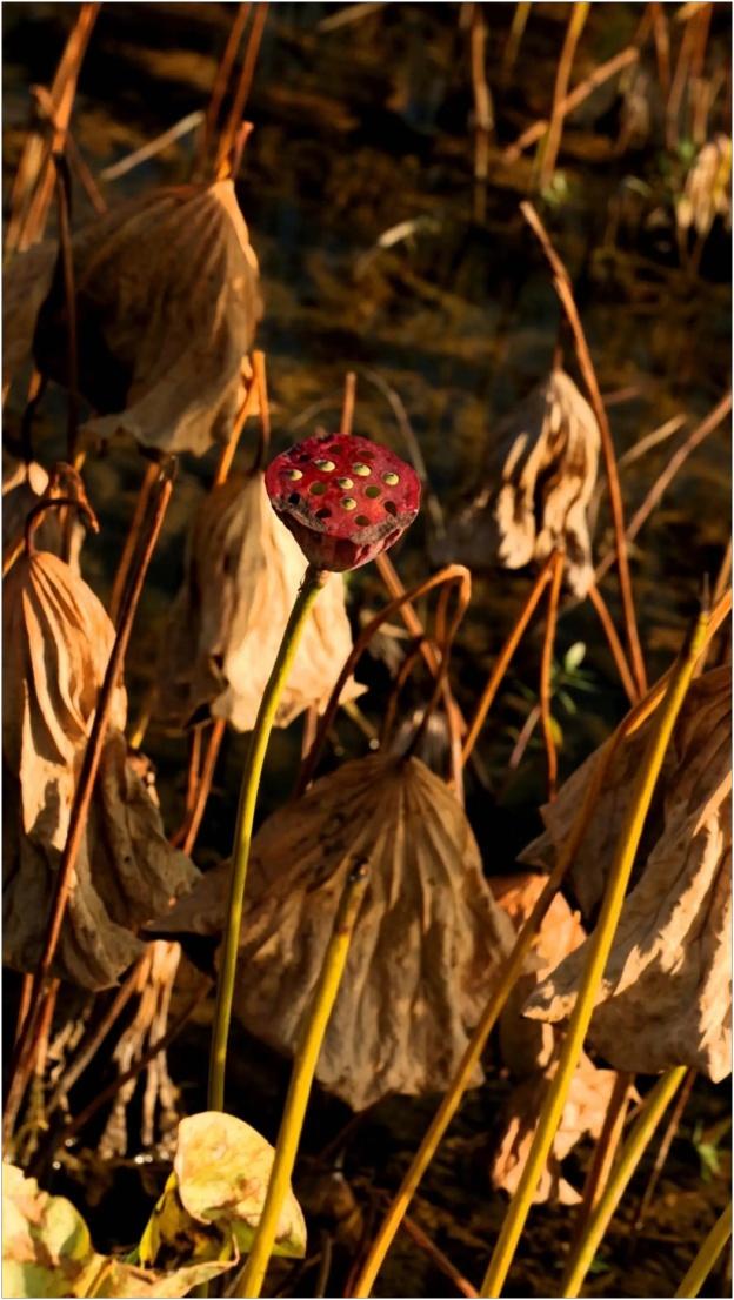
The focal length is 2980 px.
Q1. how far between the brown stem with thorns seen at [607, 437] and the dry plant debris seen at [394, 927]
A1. Around 0.69 m.

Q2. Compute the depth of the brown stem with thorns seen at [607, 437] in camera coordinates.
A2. Around 2.74 m.

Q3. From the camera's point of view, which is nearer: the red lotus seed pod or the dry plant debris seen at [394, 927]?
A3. The red lotus seed pod.

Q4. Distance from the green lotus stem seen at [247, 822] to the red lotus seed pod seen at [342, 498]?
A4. Around 0.24 m.

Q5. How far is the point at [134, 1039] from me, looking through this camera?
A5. Around 2.92 m.

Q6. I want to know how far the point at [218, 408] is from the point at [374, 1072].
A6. Around 0.59 m.

